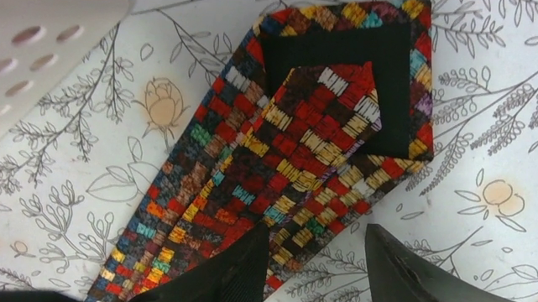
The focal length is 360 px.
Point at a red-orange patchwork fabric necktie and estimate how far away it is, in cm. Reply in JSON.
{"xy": [305, 139], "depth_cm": 13.1}
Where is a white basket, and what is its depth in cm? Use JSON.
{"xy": [35, 23], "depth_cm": 9.6}
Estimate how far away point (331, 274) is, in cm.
16.3
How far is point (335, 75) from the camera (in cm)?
12.4
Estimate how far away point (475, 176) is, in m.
0.14
